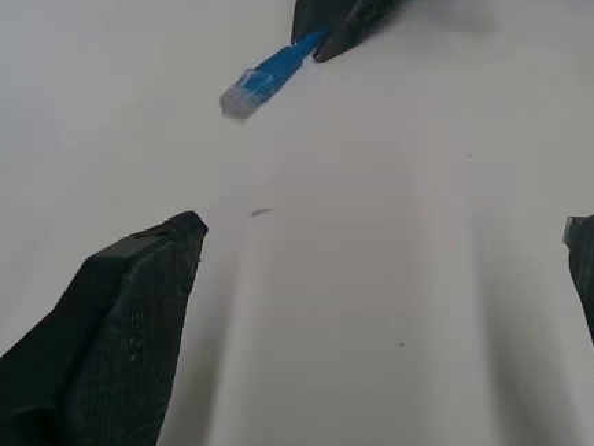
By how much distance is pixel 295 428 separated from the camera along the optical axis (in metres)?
0.140

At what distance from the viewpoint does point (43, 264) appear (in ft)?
0.598

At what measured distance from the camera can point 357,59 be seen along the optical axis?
8.48 inches

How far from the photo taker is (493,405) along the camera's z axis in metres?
0.133

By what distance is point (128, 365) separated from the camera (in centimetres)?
7.4

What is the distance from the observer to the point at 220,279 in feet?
0.553

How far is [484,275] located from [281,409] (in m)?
0.068

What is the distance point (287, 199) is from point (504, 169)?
73 millimetres

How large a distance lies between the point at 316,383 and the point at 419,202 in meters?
0.065

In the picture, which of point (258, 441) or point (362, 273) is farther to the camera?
point (362, 273)

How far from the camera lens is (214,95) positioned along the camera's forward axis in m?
0.217

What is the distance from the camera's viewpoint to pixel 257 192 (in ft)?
0.606

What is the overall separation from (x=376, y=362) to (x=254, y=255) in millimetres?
51

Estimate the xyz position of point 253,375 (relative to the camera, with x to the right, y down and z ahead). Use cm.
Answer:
(-1.2, 4.1, 15.0)

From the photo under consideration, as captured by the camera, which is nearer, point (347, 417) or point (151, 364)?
point (151, 364)

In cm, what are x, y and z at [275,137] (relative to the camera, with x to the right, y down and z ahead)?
(-0.8, -3.1, 19.8)

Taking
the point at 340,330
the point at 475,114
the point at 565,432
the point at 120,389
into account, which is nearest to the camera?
the point at 120,389

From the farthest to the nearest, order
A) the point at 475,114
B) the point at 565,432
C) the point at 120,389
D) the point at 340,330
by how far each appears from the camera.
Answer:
the point at 475,114 > the point at 340,330 > the point at 565,432 > the point at 120,389

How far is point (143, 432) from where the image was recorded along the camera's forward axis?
0.257 feet

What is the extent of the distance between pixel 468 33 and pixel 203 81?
0.111 m

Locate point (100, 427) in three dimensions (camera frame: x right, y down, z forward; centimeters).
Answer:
(-2.3, 2.4, 6.7)

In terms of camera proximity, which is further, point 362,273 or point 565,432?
point 362,273

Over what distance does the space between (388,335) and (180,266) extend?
0.245 feet
